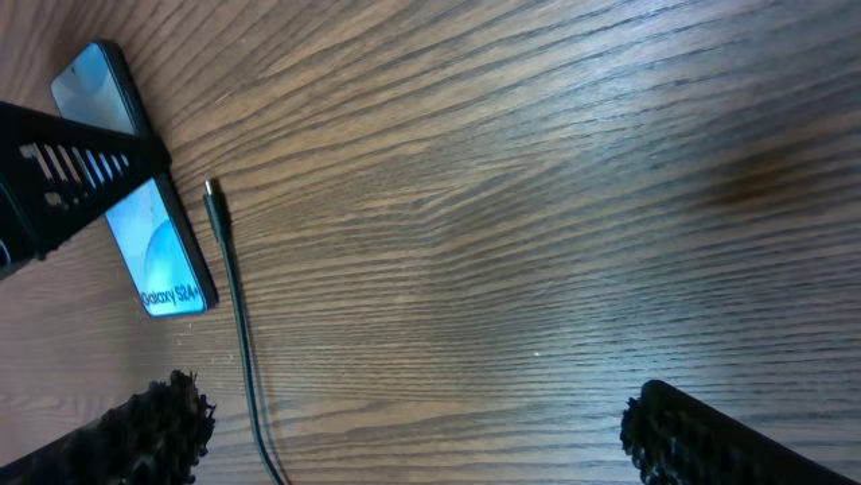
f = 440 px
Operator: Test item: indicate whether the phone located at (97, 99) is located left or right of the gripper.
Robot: Left
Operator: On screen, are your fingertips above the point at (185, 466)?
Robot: Yes
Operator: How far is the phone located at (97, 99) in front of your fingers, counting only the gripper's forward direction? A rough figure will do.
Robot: Around 7 inches
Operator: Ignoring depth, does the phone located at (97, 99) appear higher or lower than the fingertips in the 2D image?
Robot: Higher
